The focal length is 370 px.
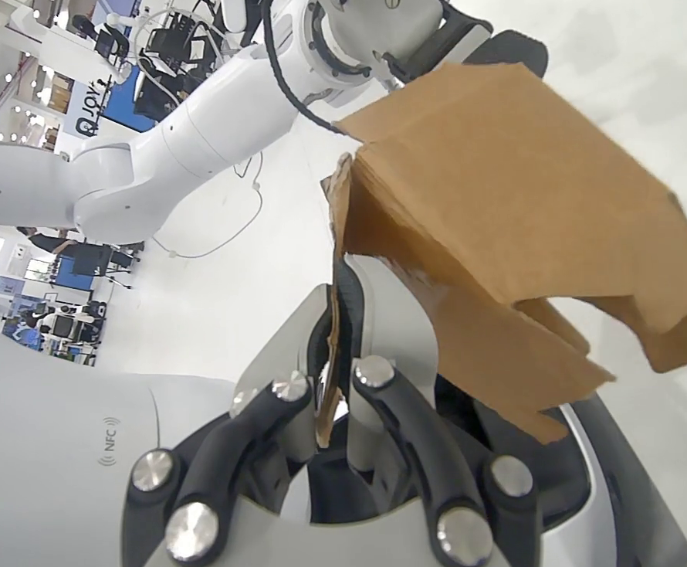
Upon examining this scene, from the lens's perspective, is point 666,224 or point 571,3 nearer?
point 666,224

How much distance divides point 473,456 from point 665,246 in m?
0.11

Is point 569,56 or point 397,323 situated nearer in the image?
point 397,323

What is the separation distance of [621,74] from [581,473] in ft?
1.64

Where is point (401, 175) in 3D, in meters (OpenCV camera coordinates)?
(0.021, -0.037, 0.128)

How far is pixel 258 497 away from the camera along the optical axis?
0.07m

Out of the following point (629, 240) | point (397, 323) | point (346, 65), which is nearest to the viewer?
point (397, 323)

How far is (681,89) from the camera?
0.27m

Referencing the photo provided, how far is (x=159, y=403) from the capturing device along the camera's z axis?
324 mm

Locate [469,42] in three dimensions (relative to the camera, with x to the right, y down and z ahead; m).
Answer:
(0.068, -0.127, 0.197)

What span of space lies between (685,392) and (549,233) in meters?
0.19

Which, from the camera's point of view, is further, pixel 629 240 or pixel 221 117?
pixel 221 117

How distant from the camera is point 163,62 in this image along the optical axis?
333.3 centimetres

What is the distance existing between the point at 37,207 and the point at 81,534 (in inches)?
12.54

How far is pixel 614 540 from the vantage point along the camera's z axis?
0.49m

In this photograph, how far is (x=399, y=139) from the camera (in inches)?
5.23

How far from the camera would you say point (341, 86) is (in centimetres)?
30.8

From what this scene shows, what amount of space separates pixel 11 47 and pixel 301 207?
19.834 feet

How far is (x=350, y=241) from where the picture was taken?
0.15m

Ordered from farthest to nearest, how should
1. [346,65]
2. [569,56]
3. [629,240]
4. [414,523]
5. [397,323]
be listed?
[569,56] → [346,65] → [629,240] → [397,323] → [414,523]

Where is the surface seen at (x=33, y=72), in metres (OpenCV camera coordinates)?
(-4.480, -3.086, 4.895)

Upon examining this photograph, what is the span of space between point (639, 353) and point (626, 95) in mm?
202

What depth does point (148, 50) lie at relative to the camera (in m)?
3.29
